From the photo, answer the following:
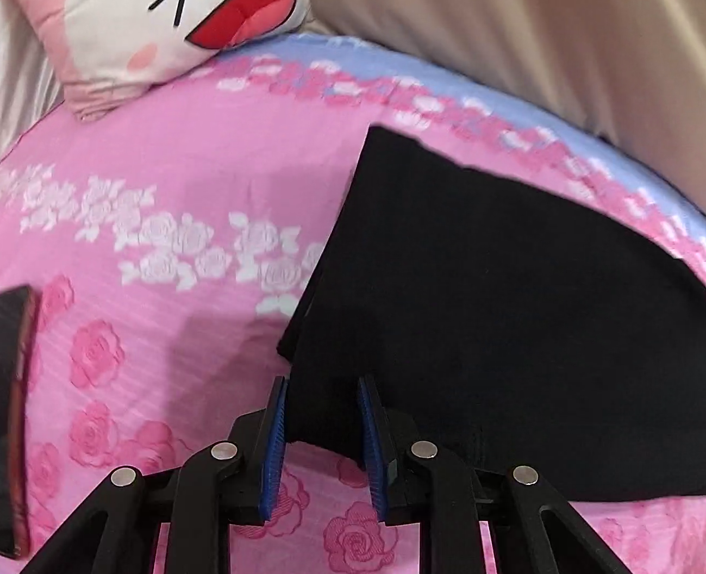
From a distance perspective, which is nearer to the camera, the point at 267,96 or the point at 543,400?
the point at 543,400

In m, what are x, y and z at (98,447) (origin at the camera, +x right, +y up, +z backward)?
(-0.114, -0.072, -0.106)

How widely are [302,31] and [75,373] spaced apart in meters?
0.549

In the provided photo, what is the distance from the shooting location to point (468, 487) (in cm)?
6.3

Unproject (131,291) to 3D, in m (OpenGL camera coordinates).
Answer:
(-0.120, -0.001, -0.154)

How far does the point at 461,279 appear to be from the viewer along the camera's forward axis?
6.60 inches

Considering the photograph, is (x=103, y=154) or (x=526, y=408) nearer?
(x=526, y=408)

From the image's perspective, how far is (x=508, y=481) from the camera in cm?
6.5

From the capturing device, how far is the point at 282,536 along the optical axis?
0.343 ft

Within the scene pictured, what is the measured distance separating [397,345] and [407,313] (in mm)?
17

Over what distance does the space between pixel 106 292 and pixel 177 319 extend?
0.172 feet

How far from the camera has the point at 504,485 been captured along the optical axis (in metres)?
0.067

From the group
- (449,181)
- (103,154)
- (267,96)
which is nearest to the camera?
(449,181)

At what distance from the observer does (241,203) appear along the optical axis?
200 mm

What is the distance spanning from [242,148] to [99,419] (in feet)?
0.693

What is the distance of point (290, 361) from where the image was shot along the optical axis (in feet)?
0.486

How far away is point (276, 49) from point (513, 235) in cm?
42.0

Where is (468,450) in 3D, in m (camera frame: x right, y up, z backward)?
(0.052, -0.071, -0.130)

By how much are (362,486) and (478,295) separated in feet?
0.352

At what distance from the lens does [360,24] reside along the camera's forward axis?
1.279ft

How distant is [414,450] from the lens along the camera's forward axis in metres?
0.076

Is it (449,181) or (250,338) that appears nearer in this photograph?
(250,338)

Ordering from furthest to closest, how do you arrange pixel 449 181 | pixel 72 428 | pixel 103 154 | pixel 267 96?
pixel 267 96
pixel 103 154
pixel 449 181
pixel 72 428
